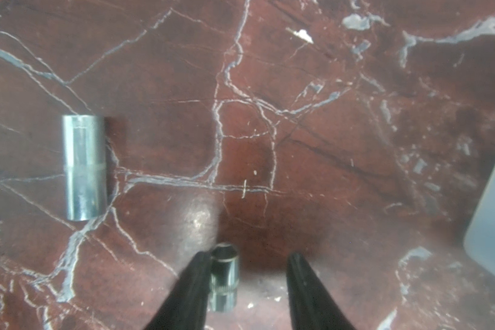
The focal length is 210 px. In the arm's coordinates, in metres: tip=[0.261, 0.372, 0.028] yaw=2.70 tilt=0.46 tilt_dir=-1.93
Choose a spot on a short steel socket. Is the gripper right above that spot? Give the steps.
Short steel socket: pixel (223, 281)
Going straight down, the gripper lands at: (249, 245)
Offset right in the picture ≈ -0.013 m
Offset up in the picture ≈ -0.015 m
Picture right, in the arm's axes = (cos(yaw), sin(yaw)) = (cos(2.70), sin(2.70)) = (-0.904, 0.427)
Picture up, in the arm's axes = (-sin(yaw), cos(yaw)) = (-0.427, -0.904)
Move = offset right × picture right + offset up × picture up = -0.013 × (-0.904, 0.427) + (-0.015) × (-0.427, -0.904) = (0.018, 0.008) m
Target = tip + move = (0.261, 0.372) + (0.018, 0.008) = (0.279, 0.380) m
Length of the move = √(0.018² + 0.008²) = 0.01970 m
Lined up (within 0.02 m)? 0.01970 < 0.02, so yes
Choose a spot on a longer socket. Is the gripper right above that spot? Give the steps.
Longer socket: pixel (84, 168)
Going straight down, the gripper lands at: (249, 245)
Offset right in the picture ≈ -0.080 m
Offset up in the picture ≈ 0.040 m
Picture right, in the arm's axes = (cos(yaw), sin(yaw)) = (cos(2.70), sin(2.70)) = (-0.904, 0.427)
Picture up, in the arm's axes = (-sin(yaw), cos(yaw)) = (-0.427, -0.904)
Move = offset right × picture right + offset up × picture up = -0.080 × (-0.904, 0.427) + 0.040 × (-0.427, -0.904) = (0.055, -0.070) m
Target = tip + move = (0.261, 0.372) + (0.055, -0.070) = (0.316, 0.302) m
Length of the move = √(0.055² + (-0.070)²) = 0.089 m
Lined up (within 0.02 m)? 0.089 ≥ 0.02, so no
